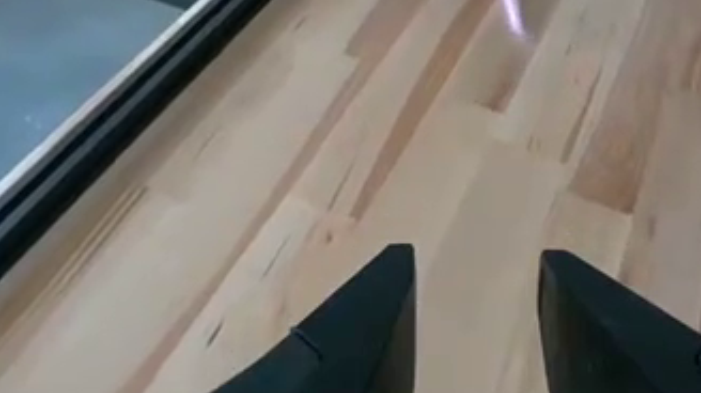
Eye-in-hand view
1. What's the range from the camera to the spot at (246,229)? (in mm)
372mm
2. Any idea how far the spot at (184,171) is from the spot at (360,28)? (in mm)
161mm
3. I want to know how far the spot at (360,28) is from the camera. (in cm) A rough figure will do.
47cm
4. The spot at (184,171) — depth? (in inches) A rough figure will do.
16in
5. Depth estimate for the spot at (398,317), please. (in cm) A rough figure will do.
8cm
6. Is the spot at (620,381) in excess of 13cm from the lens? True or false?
False
